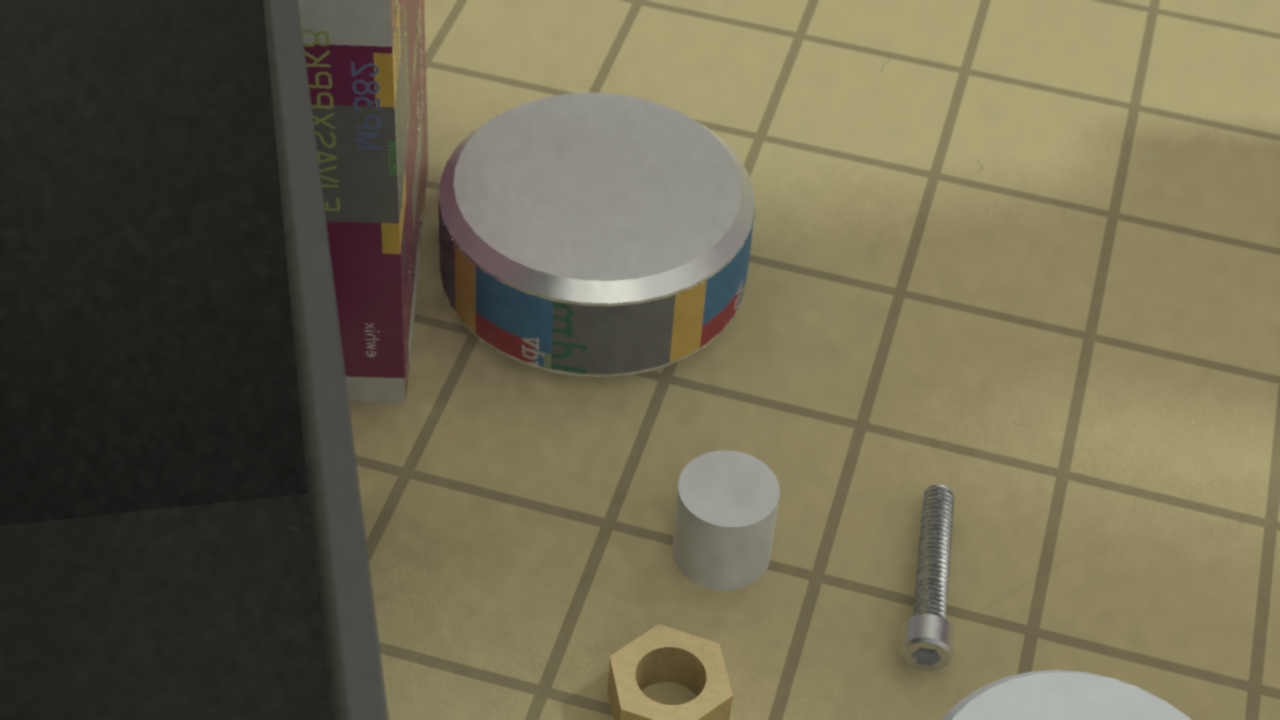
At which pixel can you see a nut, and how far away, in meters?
(672, 666), 0.494 meters

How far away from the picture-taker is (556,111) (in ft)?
1.94

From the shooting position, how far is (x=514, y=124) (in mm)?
585

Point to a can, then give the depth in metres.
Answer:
[595,234], 0.555 metres

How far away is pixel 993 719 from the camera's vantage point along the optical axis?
14.94 inches

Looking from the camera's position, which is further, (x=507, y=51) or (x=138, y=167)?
(x=507, y=51)

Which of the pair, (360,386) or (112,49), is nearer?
(112,49)

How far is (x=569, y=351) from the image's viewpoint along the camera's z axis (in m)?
0.56

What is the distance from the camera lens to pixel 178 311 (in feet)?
1.57

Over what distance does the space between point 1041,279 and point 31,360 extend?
0.28m

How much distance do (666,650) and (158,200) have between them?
0.15 metres

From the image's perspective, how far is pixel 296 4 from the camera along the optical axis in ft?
1.02

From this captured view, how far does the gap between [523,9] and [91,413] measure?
0.24 m

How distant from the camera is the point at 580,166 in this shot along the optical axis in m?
0.57

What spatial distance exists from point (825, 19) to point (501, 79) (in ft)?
0.36

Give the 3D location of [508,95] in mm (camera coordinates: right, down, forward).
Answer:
(-40, -81, 650)

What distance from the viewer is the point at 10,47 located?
1.379 ft

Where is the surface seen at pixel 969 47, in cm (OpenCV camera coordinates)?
(10.5, -10.0, 67.9)

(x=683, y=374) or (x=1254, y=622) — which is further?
(x=683, y=374)
